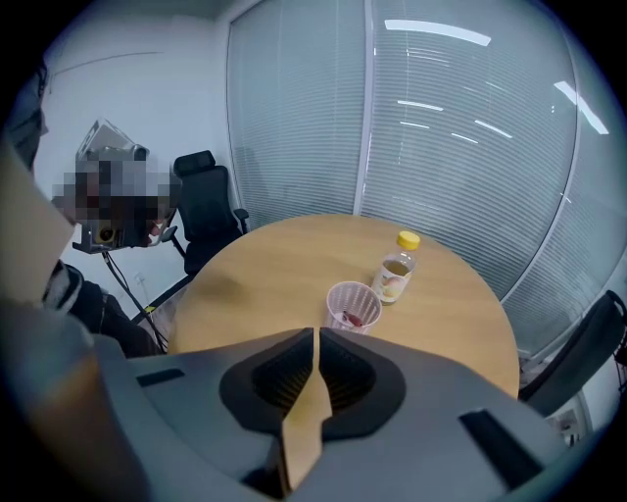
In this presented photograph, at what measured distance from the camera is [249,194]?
3.861ft

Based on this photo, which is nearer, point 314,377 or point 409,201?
point 314,377

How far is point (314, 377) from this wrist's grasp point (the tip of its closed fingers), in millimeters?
186

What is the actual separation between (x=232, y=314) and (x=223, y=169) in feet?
4.192

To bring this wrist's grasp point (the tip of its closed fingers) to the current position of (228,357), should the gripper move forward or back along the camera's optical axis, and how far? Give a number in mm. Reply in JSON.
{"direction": "back", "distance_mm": 48}

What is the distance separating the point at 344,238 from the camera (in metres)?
0.580

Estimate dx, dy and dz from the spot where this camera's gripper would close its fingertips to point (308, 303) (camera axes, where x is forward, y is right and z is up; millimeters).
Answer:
(228, -9, -63)

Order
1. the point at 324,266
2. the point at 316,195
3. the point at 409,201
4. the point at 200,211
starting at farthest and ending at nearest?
1. the point at 200,211
2. the point at 316,195
3. the point at 409,201
4. the point at 324,266

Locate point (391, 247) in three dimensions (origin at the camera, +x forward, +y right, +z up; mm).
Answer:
(534, 296, 24)

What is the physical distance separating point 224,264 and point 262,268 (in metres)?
0.133

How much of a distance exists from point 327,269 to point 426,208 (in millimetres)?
615

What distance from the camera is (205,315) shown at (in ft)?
0.945

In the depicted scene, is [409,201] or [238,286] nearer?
[238,286]

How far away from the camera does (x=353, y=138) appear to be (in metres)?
0.614

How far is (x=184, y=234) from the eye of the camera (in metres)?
1.007

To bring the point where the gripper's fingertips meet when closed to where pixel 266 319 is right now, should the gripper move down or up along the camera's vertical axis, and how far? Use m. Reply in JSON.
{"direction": "down", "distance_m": 0.089}

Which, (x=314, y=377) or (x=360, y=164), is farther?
(x=360, y=164)

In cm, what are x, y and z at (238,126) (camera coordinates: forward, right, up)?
(85.0, -58.2, 96.9)

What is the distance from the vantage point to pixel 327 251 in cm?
50.6

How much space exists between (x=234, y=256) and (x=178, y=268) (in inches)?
52.86

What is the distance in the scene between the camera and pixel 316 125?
64.9 cm

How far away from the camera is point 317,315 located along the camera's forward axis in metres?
0.310

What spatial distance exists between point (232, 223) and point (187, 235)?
16.10 inches

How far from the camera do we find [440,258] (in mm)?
487

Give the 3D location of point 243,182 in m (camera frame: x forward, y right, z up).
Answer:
(1.138, -0.618, 0.614)

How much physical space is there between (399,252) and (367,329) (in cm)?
15.5

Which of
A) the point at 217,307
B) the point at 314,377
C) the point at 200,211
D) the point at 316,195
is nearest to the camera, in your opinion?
the point at 314,377
